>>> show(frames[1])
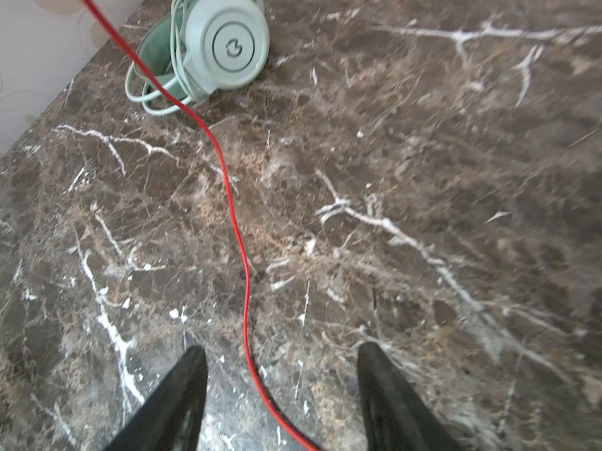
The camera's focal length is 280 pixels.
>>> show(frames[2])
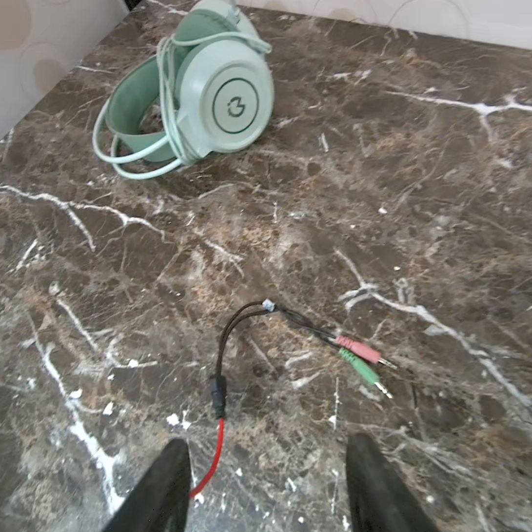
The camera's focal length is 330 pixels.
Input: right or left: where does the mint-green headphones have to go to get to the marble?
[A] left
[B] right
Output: [B] right
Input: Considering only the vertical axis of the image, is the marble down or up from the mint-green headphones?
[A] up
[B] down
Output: [B] down
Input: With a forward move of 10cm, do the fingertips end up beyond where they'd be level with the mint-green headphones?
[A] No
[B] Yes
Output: [A] No
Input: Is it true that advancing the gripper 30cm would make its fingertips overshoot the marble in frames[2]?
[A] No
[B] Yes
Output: [B] Yes
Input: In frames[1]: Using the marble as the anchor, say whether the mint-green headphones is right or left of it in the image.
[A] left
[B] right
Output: [A] left
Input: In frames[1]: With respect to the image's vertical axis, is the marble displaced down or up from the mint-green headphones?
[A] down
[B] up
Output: [A] down
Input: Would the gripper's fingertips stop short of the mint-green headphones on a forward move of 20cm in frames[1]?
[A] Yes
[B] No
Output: [A] Yes
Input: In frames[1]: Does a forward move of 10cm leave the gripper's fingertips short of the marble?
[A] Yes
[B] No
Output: [A] Yes
